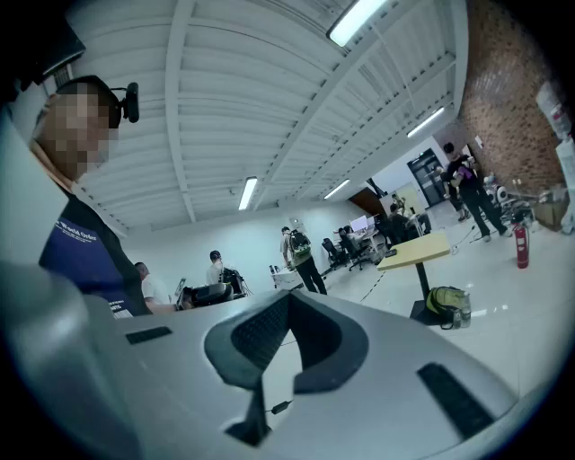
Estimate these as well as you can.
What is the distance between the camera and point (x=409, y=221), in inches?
Estimated at 94.9 in.
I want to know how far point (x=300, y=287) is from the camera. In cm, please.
The depth is 334.3 cm.
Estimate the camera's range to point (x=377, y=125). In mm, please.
The depth is 2094 mm.
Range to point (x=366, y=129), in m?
2.294 m or so.
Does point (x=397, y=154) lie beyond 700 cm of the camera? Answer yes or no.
no
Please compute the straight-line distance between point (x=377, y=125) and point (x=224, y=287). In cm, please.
~353.2 cm
